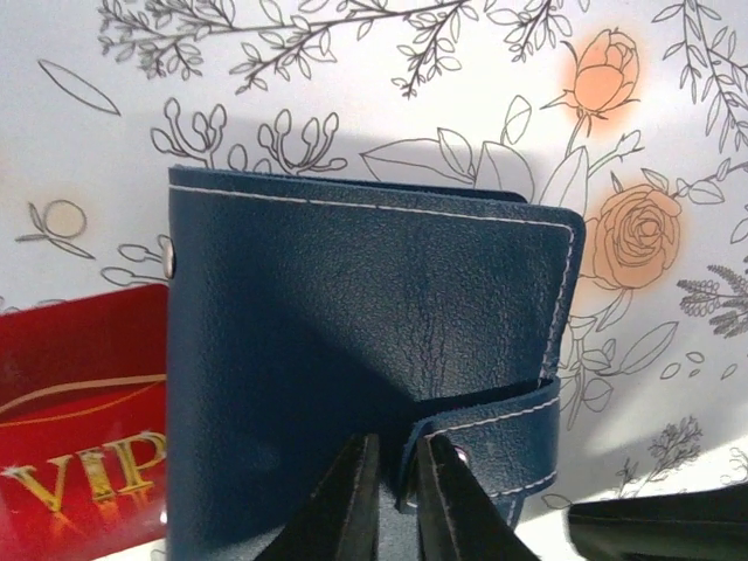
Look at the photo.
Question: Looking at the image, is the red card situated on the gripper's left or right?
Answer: Left.

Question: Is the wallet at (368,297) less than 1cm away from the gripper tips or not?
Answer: No.

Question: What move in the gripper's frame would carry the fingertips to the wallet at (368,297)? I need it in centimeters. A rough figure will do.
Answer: 1cm to the left / 3cm up / 1cm forward.

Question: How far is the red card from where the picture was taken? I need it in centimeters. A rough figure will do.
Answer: 9cm.

